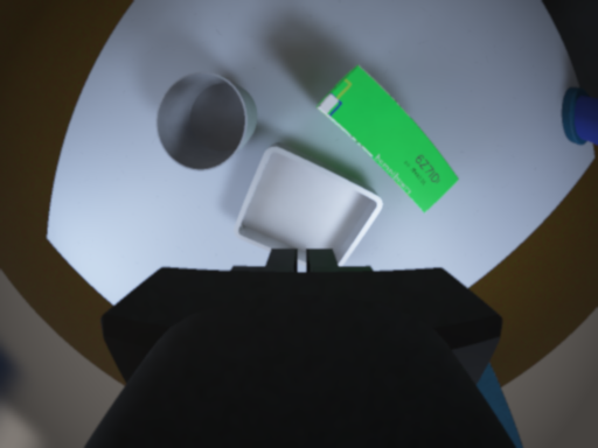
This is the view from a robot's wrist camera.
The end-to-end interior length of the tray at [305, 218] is 11.8 cm.
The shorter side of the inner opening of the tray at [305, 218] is 9.9 cm.
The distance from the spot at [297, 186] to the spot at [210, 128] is 10.9 cm.
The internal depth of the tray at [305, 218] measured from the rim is 2.1 cm.
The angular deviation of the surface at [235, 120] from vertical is 90 degrees.
